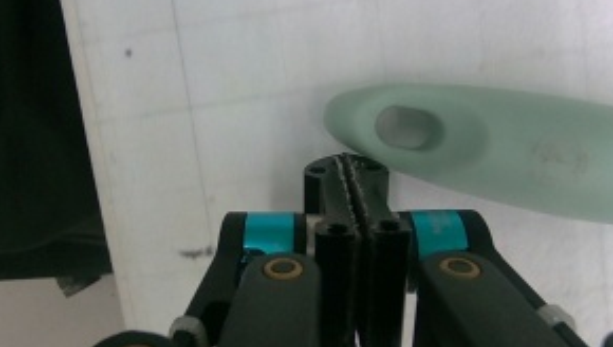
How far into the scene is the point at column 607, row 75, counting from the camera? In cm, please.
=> 11.3
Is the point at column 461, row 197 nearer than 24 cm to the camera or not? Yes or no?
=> Yes
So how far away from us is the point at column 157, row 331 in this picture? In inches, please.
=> 4.6
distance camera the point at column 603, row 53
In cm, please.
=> 11.3
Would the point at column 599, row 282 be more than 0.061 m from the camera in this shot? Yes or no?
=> Yes
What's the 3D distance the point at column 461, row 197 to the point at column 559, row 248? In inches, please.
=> 1.1
